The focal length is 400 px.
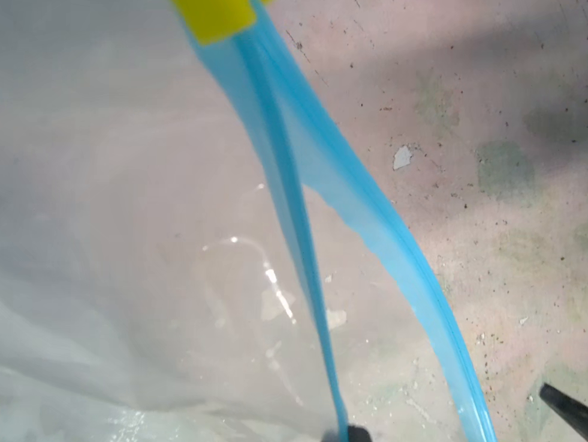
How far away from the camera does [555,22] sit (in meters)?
0.195

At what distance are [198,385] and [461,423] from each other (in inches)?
6.96

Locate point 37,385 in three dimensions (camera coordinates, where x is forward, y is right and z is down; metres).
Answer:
(0.224, -0.128, 0.077)

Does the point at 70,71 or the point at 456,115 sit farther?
the point at 456,115

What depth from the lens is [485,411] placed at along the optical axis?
26.7cm

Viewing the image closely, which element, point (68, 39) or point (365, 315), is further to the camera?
point (365, 315)

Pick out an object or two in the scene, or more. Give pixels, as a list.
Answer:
- blue zipper (294, 195)

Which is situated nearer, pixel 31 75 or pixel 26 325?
pixel 31 75

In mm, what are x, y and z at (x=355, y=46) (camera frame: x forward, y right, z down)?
(190, 30, -78)

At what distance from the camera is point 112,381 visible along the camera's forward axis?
0.750 ft

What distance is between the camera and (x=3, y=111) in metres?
0.185

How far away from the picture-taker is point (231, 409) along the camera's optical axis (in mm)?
243

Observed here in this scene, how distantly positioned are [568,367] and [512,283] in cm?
8.8

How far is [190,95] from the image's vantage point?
18.9cm

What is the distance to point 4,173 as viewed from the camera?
0.629 ft

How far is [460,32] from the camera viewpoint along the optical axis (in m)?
0.192

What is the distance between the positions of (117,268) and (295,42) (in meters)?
0.132

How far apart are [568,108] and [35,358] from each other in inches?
12.13
